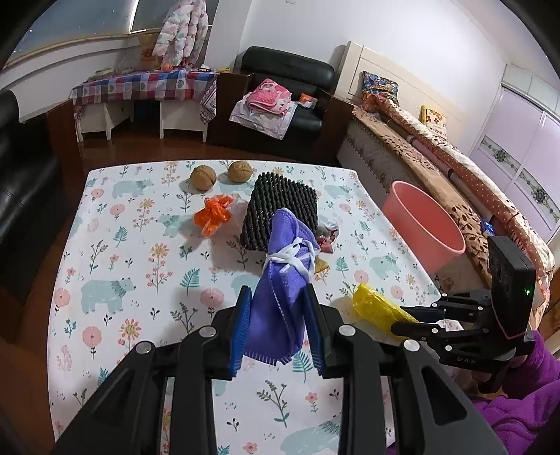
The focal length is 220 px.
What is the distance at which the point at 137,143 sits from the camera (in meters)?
1.271

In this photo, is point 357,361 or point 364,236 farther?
point 364,236

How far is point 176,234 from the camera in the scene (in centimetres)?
23.3

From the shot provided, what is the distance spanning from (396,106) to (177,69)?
160.1cm

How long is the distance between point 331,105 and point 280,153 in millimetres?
499

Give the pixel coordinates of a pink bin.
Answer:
(425, 228)

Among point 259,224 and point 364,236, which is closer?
point 259,224

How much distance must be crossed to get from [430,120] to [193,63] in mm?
2312

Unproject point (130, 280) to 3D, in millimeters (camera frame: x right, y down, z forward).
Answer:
(-150, 44, 178)

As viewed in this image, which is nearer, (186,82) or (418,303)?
(418,303)

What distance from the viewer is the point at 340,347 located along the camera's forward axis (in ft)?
0.240

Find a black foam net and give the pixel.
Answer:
[279, 194]

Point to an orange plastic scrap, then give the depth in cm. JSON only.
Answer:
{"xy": [213, 215], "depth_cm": 22.1}

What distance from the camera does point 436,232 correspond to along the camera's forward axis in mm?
454

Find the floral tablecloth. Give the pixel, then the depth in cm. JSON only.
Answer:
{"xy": [139, 263], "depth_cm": 19.5}

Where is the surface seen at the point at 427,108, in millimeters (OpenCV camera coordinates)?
(1577, -1352, 1561)

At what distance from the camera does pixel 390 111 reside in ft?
4.034

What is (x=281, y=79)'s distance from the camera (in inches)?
56.07

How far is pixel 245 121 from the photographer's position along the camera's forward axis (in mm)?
1221

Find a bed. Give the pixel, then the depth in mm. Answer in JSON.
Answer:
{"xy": [437, 150], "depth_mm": 844}

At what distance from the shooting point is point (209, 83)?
3.522 ft

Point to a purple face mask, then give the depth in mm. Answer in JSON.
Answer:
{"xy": [283, 280], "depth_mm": 117}

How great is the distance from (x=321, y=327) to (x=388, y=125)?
5.359ft
